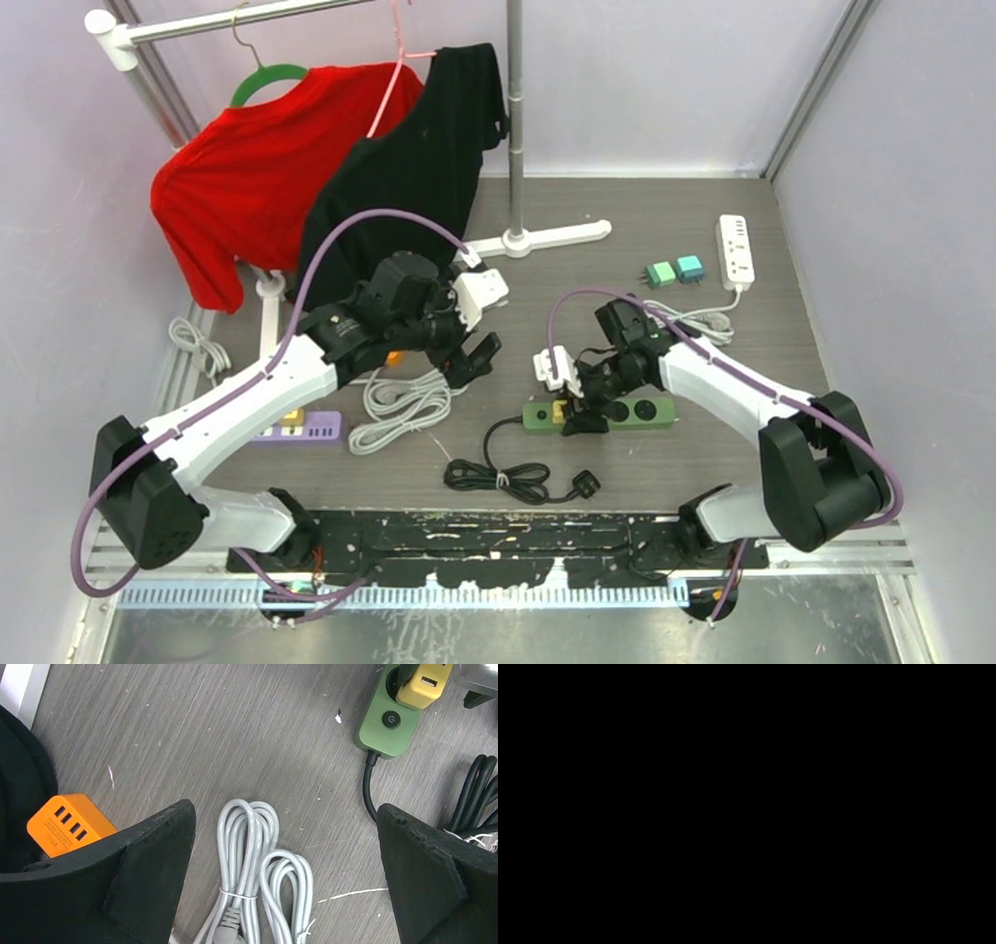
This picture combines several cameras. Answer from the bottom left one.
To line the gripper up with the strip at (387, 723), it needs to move 91 mm to the right.
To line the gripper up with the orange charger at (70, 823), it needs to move 204 mm to the left.
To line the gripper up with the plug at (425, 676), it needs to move 106 mm to the right.
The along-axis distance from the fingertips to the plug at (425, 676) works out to 132 mm.
